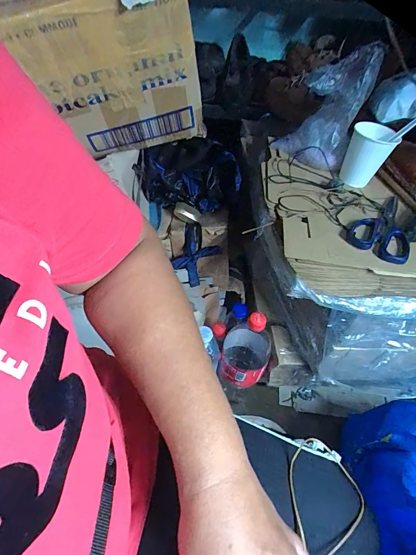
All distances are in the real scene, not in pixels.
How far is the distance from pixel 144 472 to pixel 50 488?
14.4 cm

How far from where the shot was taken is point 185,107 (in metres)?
0.46

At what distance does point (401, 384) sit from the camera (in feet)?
2.01

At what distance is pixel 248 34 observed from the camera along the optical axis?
110.8 cm

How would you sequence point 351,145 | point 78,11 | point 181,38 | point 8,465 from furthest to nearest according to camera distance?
point 351,145 → point 181,38 → point 78,11 → point 8,465

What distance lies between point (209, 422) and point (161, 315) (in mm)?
85

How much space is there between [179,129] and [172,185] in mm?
122

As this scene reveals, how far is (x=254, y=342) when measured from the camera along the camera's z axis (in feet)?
2.17

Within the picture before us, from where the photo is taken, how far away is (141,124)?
47.3cm

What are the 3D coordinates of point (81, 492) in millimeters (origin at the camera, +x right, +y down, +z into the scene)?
(-65, 111, 164)

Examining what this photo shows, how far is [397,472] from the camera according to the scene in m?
0.39

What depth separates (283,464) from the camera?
0.31 metres

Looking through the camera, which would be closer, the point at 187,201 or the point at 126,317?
the point at 126,317

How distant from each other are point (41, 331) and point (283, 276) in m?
0.36

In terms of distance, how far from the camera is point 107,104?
0.43 metres

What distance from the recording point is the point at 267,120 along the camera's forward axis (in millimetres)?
795

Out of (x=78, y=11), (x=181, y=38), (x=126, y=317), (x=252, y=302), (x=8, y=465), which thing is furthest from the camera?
(x=252, y=302)

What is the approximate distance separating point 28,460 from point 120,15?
427 millimetres

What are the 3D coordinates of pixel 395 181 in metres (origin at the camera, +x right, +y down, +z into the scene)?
(0.321, -0.164, 0.546)

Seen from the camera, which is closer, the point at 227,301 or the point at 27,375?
the point at 27,375

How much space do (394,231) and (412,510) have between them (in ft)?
1.12

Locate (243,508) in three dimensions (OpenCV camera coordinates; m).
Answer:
(0.023, 0.146, 0.202)

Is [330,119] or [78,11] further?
[330,119]
